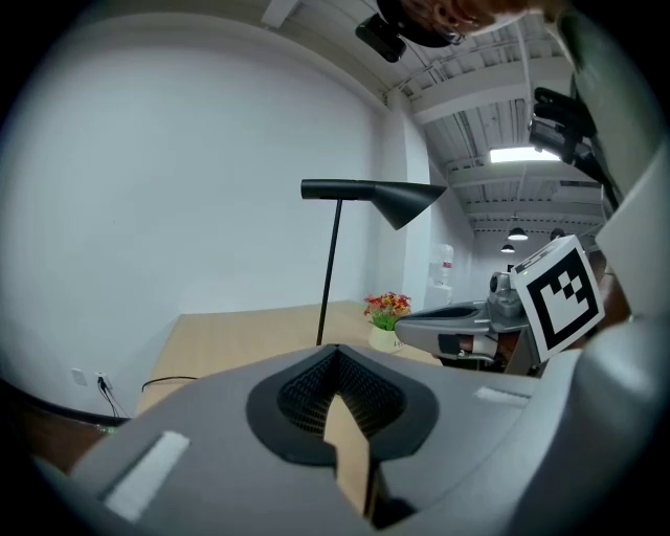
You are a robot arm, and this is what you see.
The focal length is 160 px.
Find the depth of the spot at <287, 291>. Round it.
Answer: Depth: 81 cm.
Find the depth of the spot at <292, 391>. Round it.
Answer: Depth: 6 cm.
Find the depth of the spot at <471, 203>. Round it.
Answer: Depth: 326 cm.
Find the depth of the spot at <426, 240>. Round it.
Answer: Depth: 131 cm.
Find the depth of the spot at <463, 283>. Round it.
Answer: Depth: 358 cm.
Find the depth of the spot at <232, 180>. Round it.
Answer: Depth: 59 cm.
